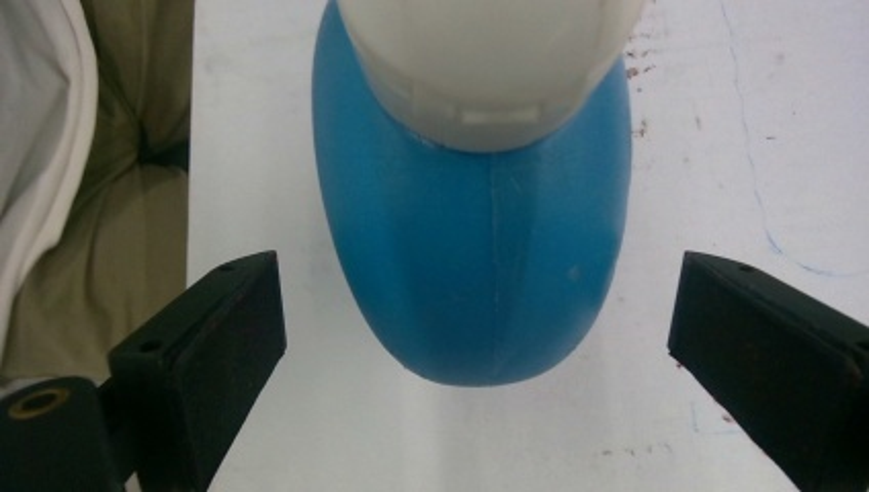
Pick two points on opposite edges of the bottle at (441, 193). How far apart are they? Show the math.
True size ≈ 4.4 cm
Edge pixels: (322, 193), (628, 193)
Apparent size = 628 − 322 = 306 px
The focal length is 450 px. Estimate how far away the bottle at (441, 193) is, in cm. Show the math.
Distance from the camera = focal length × true size ÷ apparent size = 450 × 4.4 ÷ 306 = 6.5 cm
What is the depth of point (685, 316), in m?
0.093
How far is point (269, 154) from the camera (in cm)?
24.0
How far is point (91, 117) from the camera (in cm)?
31.6
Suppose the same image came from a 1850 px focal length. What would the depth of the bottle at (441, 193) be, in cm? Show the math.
Distance from the camera = focal length × true size ÷ apparent size = 1850 × 4.4 ÷ 306 = 26.6 cm
